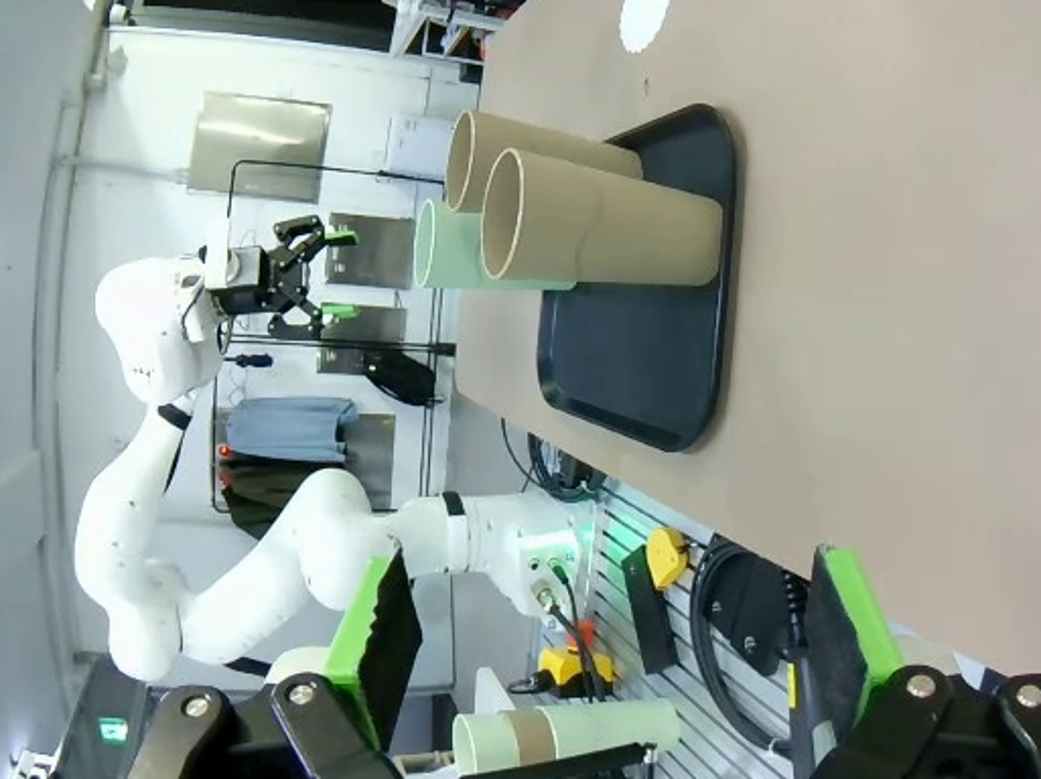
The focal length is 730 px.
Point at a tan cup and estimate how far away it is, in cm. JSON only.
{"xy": [563, 222], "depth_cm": 44.5}
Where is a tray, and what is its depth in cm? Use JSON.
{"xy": [630, 353], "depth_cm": 63.5}
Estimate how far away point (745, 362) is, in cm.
49.0
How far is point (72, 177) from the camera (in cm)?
346.0
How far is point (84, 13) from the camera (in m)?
3.045
